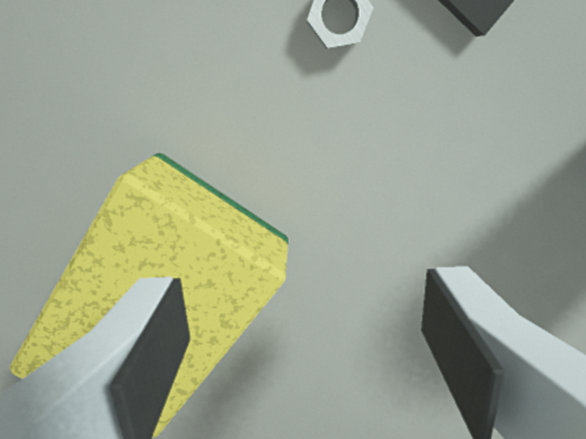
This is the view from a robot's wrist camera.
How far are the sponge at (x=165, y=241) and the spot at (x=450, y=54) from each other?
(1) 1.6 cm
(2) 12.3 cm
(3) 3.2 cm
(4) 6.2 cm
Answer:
2
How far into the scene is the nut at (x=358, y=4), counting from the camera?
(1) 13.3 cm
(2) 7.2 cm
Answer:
1
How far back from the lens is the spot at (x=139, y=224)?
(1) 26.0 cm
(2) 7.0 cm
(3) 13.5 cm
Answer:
3
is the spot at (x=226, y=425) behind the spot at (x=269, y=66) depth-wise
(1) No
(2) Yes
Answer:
2
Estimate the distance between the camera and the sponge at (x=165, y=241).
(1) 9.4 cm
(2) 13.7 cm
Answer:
2
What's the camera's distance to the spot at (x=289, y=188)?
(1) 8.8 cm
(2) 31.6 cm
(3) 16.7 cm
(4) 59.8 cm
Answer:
3
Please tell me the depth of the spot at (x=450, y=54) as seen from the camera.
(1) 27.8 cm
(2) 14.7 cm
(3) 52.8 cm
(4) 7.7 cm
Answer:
2
